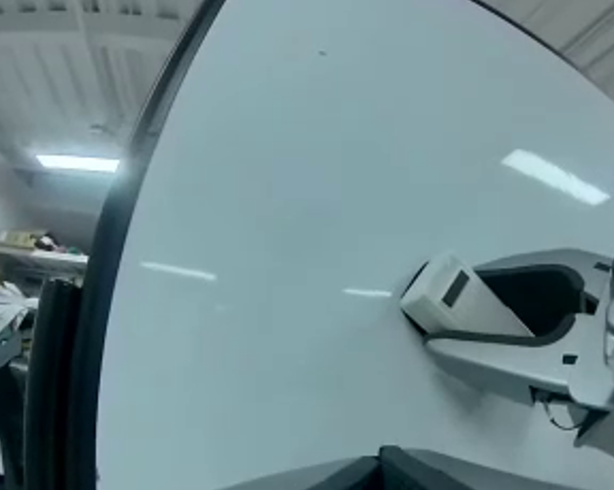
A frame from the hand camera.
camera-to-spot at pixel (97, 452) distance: 0.140 m
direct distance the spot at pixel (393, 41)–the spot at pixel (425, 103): 0.089 m
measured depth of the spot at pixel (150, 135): 0.213 m
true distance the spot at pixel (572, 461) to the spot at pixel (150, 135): 0.437 m
